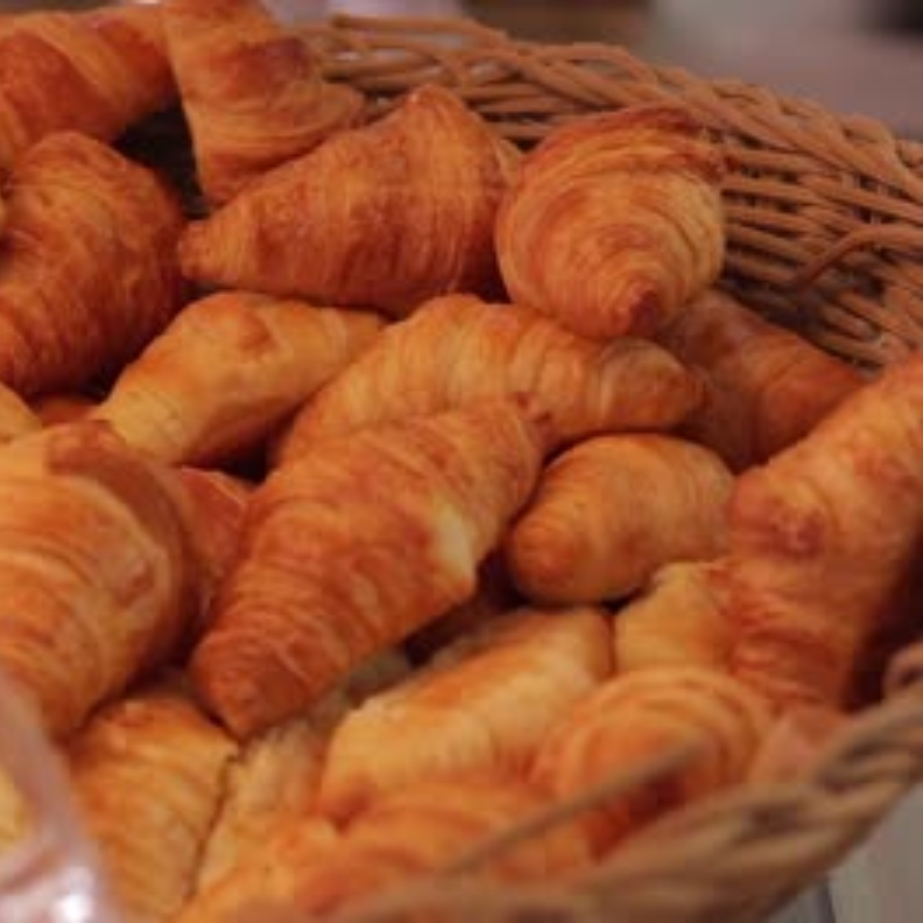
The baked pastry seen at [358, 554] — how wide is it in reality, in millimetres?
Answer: Around 42 millimetres, I'd say.
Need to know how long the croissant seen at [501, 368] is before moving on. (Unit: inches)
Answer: Looks like 3.4 inches.
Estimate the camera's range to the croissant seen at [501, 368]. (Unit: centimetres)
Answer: 77.4 centimetres, roughly.
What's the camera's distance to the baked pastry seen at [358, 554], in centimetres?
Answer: It's 71.8 centimetres away.
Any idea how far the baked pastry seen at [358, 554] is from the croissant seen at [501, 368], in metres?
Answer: Straight line: 0.076 metres.
